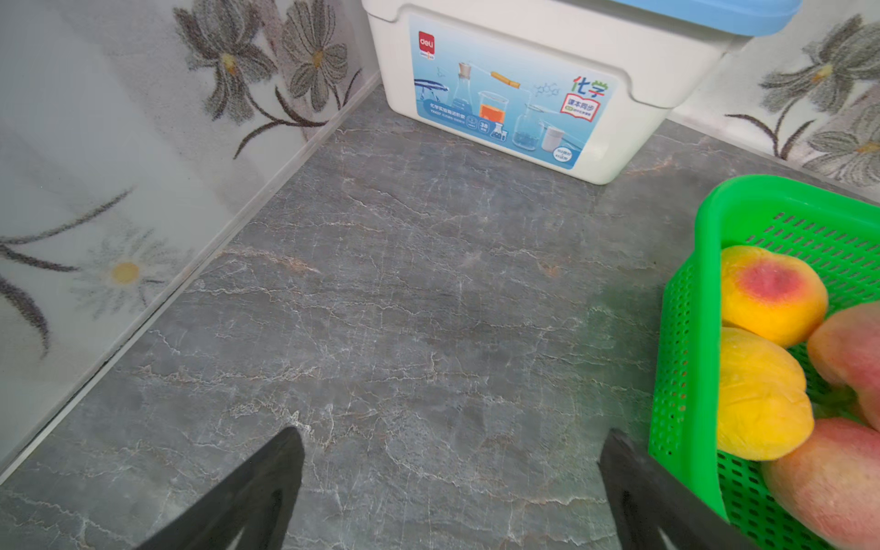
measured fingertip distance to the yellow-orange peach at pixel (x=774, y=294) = 25.5 centimetres
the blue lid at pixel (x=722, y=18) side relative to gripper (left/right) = Right
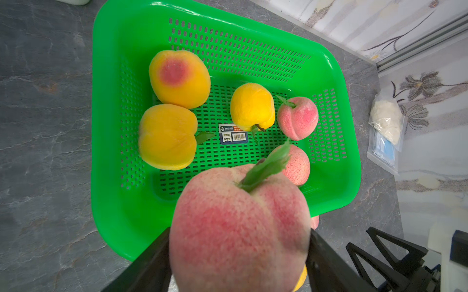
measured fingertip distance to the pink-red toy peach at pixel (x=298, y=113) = 24.9 centimetres
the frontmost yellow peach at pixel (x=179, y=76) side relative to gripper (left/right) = Left
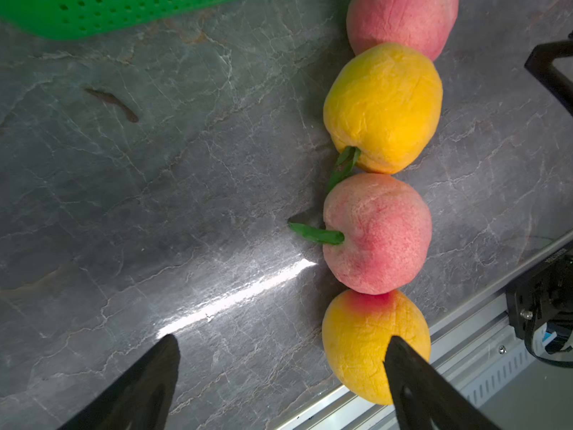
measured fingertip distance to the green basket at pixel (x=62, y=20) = 18.4 centimetres
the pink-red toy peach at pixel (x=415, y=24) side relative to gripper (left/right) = Right
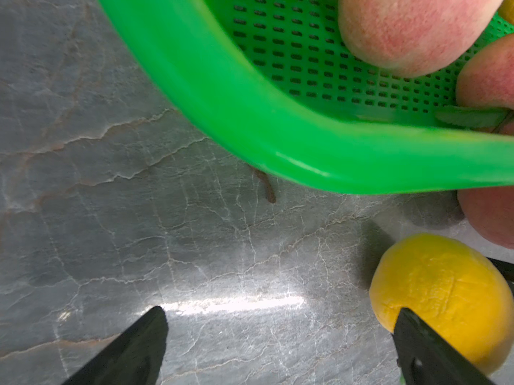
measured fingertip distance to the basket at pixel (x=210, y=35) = 9.2 centimetres
